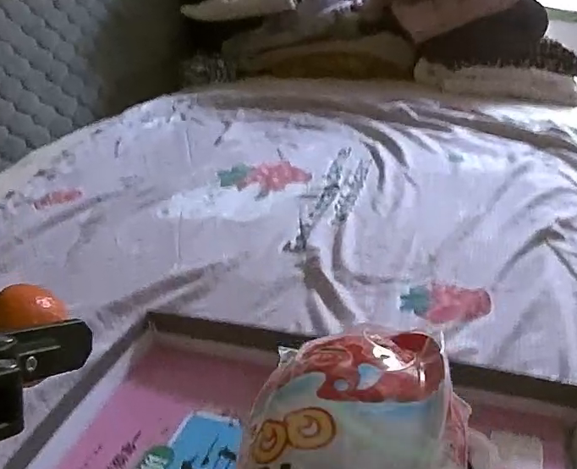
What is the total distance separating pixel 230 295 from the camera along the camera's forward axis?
415 mm

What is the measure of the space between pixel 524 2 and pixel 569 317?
920mm

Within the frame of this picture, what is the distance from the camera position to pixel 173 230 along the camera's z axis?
1.686 feet

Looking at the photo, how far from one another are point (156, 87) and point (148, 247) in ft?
2.818

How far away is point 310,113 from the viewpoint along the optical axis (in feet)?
2.759

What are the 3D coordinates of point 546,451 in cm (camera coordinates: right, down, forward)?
(14.5, 11.7, 24.6)

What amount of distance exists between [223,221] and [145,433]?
268 mm

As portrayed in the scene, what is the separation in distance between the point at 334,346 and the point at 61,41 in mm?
1085

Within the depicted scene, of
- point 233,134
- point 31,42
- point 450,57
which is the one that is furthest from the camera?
point 450,57

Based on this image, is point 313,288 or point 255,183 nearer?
point 313,288

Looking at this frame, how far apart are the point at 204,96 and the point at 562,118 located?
69.7cm

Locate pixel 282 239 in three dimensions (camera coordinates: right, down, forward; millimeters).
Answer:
(-6, 4, 485)

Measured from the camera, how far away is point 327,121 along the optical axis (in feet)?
2.627

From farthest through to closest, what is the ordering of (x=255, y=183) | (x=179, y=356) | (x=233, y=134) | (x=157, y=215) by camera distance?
1. (x=233, y=134)
2. (x=255, y=183)
3. (x=157, y=215)
4. (x=179, y=356)

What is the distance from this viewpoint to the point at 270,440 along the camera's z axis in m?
0.089

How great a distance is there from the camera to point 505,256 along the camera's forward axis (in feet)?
1.446

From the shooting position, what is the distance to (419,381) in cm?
9.3

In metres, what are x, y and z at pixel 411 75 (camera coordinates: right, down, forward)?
(0.274, -0.382, 1.161)

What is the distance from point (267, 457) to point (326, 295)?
0.319 meters

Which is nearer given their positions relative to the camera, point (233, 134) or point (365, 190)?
point (365, 190)

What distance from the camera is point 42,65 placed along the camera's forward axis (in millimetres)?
924

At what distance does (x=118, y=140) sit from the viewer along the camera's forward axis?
0.794 metres
